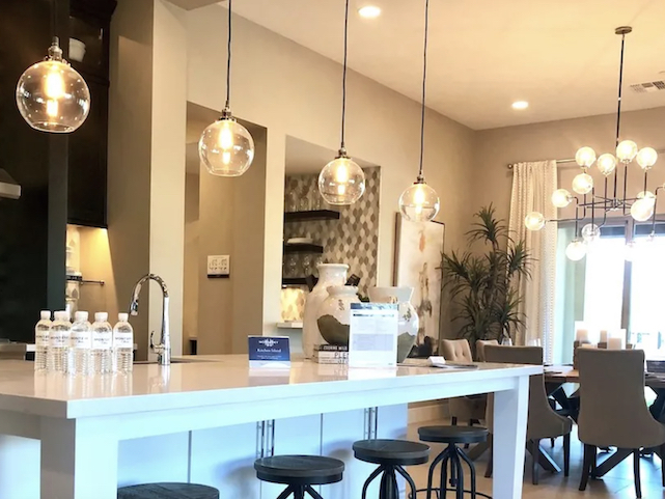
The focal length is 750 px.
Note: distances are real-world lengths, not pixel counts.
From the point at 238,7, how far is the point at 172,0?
2.64 ft

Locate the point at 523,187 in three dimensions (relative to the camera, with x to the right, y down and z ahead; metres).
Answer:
(2.21, -0.72, 8.85)

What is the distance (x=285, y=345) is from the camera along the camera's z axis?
271 cm

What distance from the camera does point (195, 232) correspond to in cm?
941

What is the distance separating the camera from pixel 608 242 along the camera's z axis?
8.54 m

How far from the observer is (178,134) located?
198 inches

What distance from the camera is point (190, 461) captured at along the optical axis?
2.54 meters

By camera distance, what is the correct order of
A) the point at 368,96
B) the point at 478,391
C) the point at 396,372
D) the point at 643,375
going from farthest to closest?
the point at 368,96, the point at 643,375, the point at 478,391, the point at 396,372

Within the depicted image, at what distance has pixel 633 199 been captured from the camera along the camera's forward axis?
7677 millimetres

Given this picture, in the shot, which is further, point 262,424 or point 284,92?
point 284,92

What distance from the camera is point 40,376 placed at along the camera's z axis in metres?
1.98

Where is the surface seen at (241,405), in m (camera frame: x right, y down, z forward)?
(-0.23, 0.40, 1.91)

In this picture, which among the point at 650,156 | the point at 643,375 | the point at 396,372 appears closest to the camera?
the point at 396,372

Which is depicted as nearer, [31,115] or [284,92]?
[31,115]

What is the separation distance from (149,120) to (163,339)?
2.51 m

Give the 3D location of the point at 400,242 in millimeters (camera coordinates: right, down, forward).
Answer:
(700, -74, 7753)

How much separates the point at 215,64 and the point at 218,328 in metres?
2.23

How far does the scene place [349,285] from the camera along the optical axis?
3.24 metres

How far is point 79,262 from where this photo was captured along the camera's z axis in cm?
511

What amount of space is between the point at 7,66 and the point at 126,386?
3490mm

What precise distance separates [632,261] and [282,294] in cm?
381

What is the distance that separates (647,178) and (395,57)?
10.7 ft
